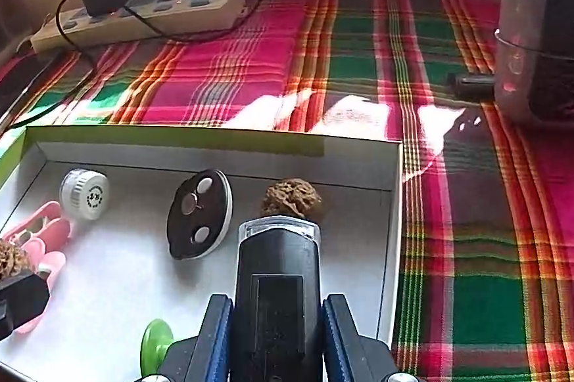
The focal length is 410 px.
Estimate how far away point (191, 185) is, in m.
0.202
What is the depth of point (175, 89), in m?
0.292
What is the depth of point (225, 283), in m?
0.184
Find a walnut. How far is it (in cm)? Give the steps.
Pixel: (292, 196)
Opposite edges: (265, 195), (322, 202)
Apparent size = sqrt((322 - 265)^2 + (202 - 195)^2) = 57 px
Physical size ≈ 2.6 cm
Depth = focal length * physical size / apparent size = 410 * 2.6 / 57 = 18.7 cm
